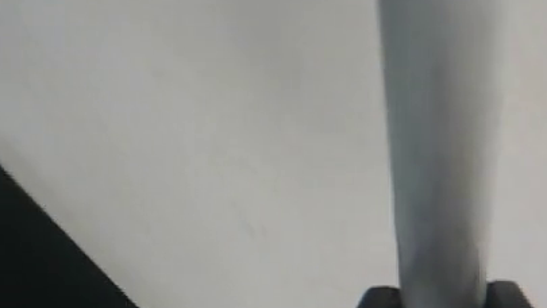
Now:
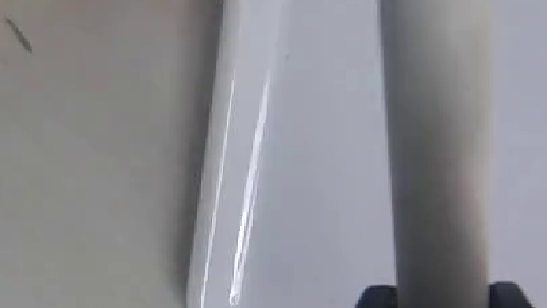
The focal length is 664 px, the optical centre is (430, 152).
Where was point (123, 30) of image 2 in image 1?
out of view
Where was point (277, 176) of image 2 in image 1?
out of view
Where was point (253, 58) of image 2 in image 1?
out of view
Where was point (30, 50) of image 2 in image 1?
out of view
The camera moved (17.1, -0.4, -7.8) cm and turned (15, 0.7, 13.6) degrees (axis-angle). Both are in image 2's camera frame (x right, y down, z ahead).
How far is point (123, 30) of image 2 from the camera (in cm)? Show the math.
Same point in image 1: out of view, so can't triangulate
Depth by eye: about 23.3 cm
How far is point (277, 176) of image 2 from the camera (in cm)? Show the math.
Same point in image 1: out of view, so can't triangulate
Depth by eye: about 23.6 cm
